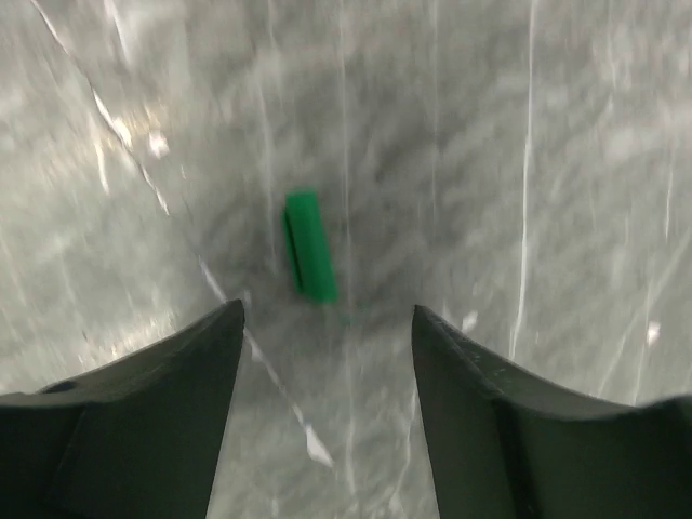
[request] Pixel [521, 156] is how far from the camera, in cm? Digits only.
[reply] 17.1
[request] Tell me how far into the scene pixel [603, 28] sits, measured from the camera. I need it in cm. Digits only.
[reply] 16.4
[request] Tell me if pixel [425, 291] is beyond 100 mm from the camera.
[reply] yes
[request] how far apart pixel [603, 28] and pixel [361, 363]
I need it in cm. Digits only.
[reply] 16.5
